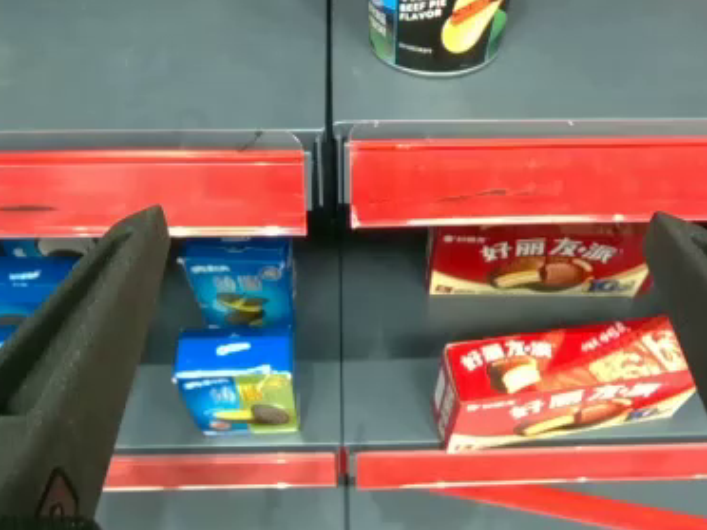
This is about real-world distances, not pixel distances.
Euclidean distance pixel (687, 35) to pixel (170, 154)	0.268 meters
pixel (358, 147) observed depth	0.277 meters
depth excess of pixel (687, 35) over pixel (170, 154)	0.044 meters
